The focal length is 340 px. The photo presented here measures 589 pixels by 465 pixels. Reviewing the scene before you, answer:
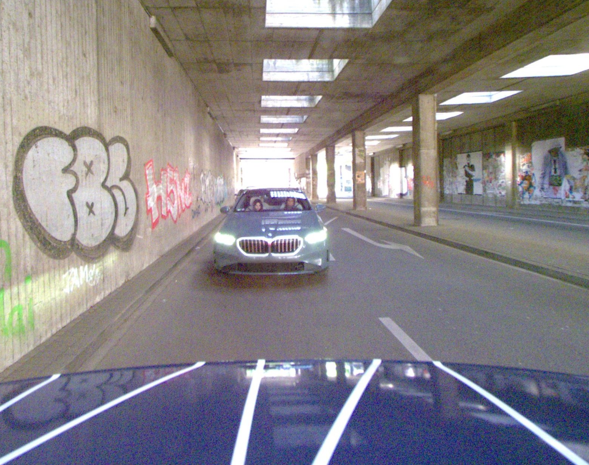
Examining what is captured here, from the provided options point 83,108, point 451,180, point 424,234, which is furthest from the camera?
point 451,180

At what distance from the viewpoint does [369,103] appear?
1349 centimetres

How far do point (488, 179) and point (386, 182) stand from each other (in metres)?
16.2

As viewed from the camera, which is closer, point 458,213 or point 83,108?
point 83,108

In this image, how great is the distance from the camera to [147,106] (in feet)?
20.1

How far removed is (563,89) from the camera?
13191mm

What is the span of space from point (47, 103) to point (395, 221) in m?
12.2

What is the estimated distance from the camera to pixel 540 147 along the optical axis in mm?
17053

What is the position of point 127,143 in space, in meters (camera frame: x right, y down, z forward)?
(-2.75, -1.44, 5.22)

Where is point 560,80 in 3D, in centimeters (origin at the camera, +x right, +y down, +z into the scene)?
(863, -505, 1159)

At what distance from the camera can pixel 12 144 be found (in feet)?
8.80

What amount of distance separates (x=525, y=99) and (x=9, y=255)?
17.7 metres

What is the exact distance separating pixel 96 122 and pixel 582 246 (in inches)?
417

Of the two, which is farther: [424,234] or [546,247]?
[424,234]

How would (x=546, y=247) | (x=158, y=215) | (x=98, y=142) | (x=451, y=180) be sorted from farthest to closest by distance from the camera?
(x=451, y=180) → (x=546, y=247) → (x=158, y=215) → (x=98, y=142)

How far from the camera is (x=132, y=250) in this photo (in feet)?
18.2

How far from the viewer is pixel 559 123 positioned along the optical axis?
52.0ft

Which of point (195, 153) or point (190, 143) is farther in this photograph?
point (195, 153)

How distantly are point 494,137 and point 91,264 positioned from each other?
21813 millimetres

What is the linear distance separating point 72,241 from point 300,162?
122 feet

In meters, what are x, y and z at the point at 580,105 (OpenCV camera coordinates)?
(11.51, -5.24, 14.58)

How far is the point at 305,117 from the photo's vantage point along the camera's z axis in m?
16.2

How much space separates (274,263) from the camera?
503 cm
